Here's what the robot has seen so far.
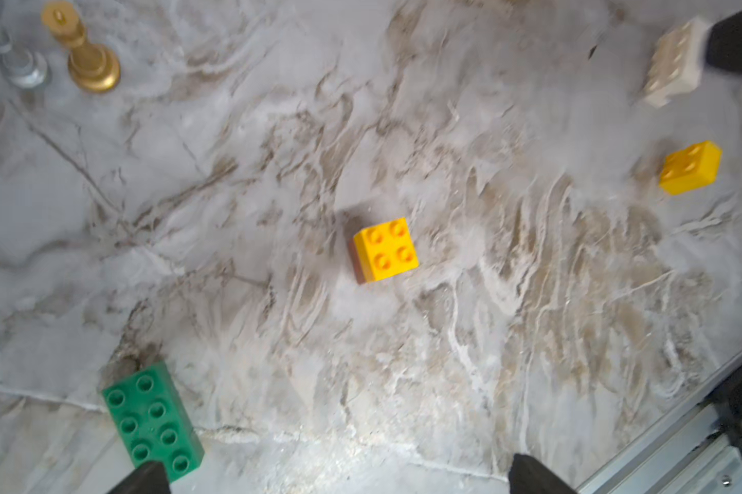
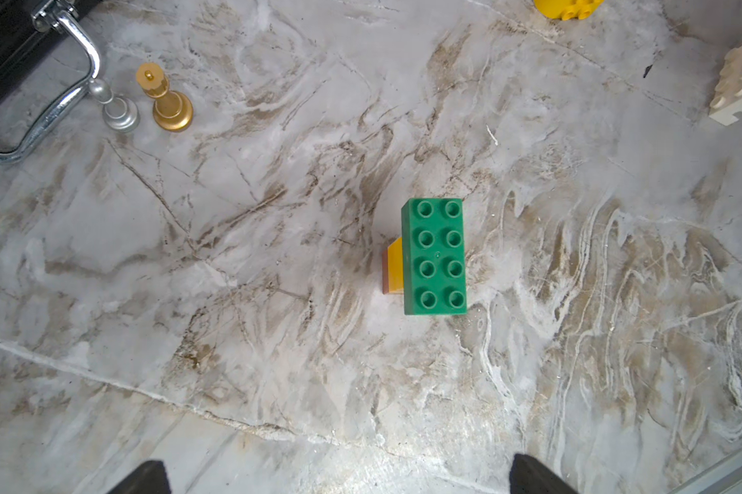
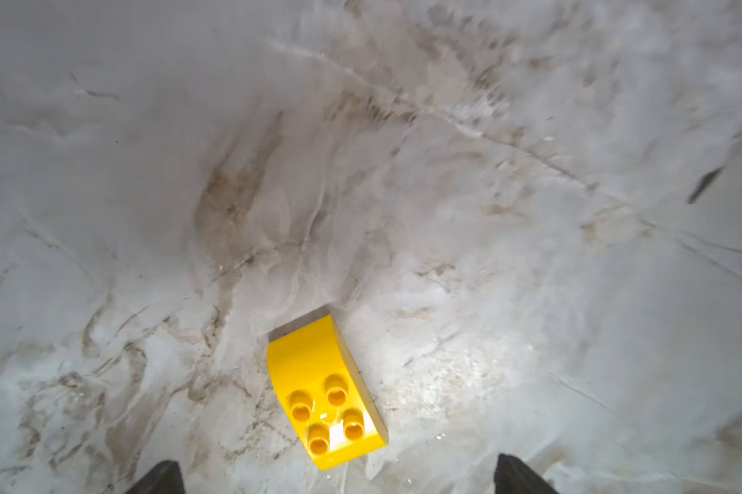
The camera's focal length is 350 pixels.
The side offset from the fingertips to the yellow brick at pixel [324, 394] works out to 0.6 centimetres to the left.
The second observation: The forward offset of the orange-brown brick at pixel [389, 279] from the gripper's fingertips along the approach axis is 16.1 centimetres.
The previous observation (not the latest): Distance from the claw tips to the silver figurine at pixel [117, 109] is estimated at 27.9 centimetres.
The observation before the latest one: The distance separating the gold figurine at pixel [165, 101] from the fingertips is 25.8 centimetres.
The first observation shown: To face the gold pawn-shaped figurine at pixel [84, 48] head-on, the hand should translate 14.7 centimetres to the left and 11.0 centimetres up.
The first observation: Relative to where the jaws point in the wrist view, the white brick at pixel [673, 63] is 11.1 centimetres up.
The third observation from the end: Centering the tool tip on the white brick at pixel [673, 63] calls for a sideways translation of 30.8 centimetres to the right.
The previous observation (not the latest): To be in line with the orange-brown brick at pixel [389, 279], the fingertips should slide 3.7 centimetres to the right.
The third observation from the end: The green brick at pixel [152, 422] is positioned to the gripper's left.
